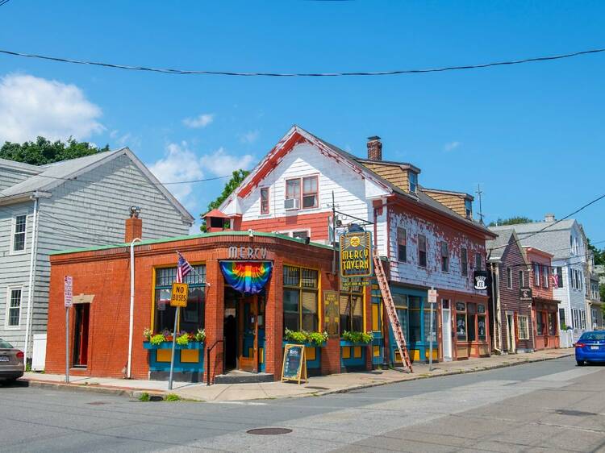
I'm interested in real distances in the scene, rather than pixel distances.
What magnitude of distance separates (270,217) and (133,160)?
7.45 meters

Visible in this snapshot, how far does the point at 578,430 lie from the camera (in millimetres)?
10117

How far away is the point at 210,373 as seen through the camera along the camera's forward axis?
1823cm

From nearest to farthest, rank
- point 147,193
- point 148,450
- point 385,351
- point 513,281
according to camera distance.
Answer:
point 148,450, point 385,351, point 147,193, point 513,281

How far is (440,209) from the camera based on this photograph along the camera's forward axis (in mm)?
32188

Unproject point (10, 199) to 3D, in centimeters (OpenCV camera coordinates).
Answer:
(-1199, -111, 2620)

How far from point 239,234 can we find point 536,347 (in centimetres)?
3007

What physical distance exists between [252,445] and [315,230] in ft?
60.2

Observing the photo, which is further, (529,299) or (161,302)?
(529,299)

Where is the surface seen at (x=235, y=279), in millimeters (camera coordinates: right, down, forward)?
(-1997, 1566, 18891)

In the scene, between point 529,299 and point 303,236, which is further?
point 529,299

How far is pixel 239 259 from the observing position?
1892cm

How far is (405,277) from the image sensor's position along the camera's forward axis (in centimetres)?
2667

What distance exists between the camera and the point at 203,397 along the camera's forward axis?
1543 cm

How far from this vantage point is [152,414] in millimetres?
12445

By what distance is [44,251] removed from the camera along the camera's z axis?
84.3ft

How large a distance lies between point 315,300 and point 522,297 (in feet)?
76.2

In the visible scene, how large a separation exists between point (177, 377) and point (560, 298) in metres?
40.7

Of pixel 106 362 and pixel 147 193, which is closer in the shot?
pixel 106 362

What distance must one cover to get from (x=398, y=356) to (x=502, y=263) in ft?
49.1

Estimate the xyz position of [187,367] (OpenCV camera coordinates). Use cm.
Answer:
(-341, 418, 1892)

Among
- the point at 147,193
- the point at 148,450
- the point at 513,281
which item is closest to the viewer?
the point at 148,450

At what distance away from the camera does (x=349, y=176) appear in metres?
26.5
